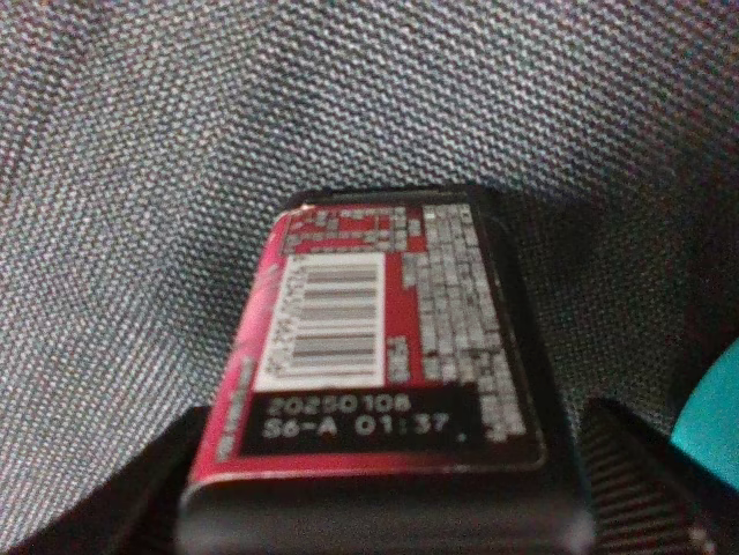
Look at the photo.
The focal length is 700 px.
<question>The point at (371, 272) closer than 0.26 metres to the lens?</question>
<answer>yes</answer>
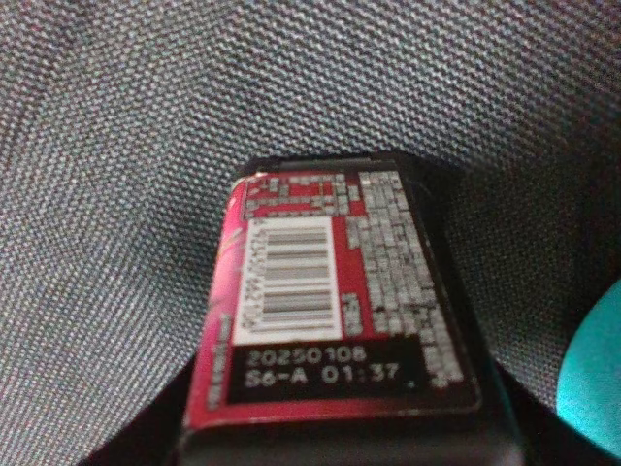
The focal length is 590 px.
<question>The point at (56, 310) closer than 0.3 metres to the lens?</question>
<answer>yes</answer>
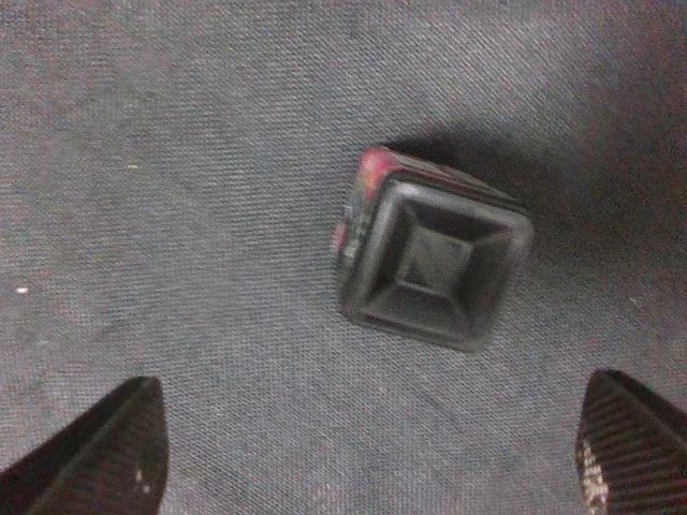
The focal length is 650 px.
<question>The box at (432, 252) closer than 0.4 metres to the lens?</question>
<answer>yes</answer>
